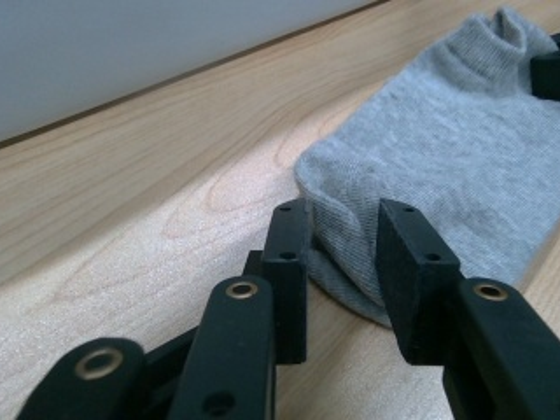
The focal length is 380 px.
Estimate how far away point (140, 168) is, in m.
0.122
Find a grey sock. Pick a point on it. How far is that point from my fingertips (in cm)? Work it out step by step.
Where the fingertips would meet: at (338, 235), depth ≈ 11.4 cm
Grey sock: at (457, 146), depth ≈ 13.6 cm
Forward = object depth − fingertip depth = 13.6 − 11.4 = 2.2 cm
Right of the fingertips ≈ 4.5 cm
Down from the fingertips ≈ -3.1 cm
Straight-line distance = √(forward² + right² + down²) = √(2.2² + 4.5² + (-3.1)²) = 5.9 cm
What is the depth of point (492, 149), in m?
0.141
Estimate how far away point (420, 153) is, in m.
0.128
